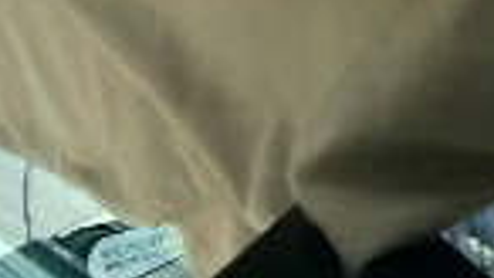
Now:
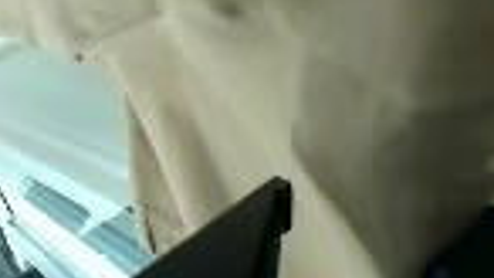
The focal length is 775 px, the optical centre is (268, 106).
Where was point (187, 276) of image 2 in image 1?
on the gripper
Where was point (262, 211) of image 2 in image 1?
on the gripper
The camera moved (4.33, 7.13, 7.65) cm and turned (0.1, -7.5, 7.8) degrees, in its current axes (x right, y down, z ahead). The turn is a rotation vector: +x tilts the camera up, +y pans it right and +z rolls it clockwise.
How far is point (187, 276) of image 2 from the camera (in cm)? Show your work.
Same point in image 1: it moves with the camera, so can't triangulate
Depth by eye ≈ 11.2 cm
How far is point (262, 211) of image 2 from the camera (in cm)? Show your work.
Same point in image 1: it moves with the camera, so can't triangulate
Depth by eye ≈ 13.9 cm
